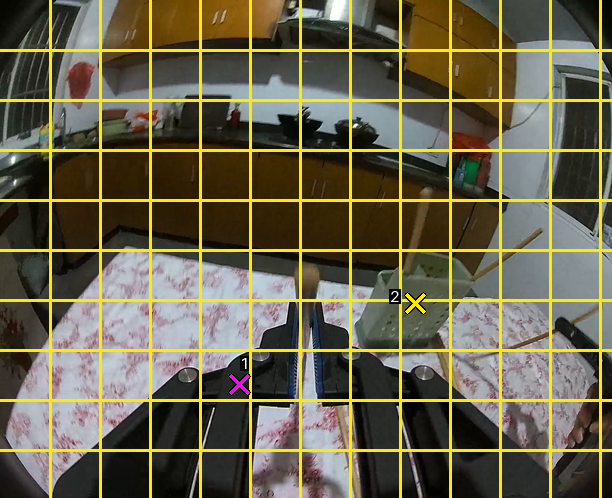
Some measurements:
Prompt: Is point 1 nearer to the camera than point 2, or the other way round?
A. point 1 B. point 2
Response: A. point 1

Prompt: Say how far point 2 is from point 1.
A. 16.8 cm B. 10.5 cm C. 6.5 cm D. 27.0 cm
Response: D. 27.0 cm

